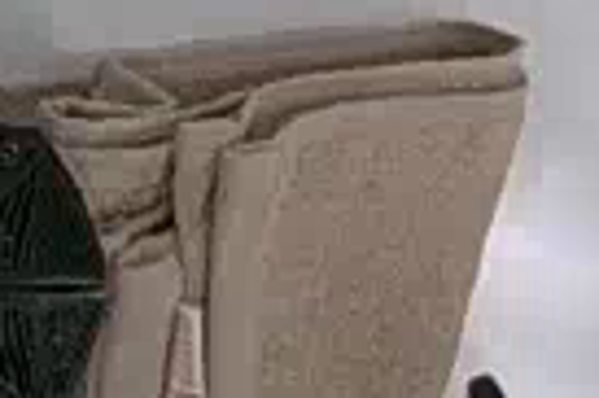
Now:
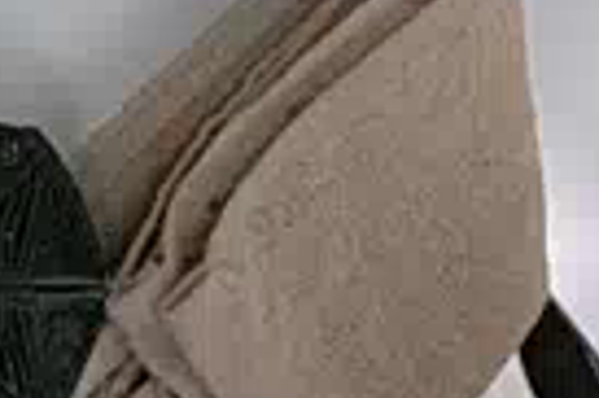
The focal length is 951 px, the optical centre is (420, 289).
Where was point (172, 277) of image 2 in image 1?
moved
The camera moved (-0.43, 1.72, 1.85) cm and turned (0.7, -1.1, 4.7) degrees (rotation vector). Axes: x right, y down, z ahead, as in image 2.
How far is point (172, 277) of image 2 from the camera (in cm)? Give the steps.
Same point in image 1: it moved, so can't triangulate
Estimated depth ≈ 22.0 cm
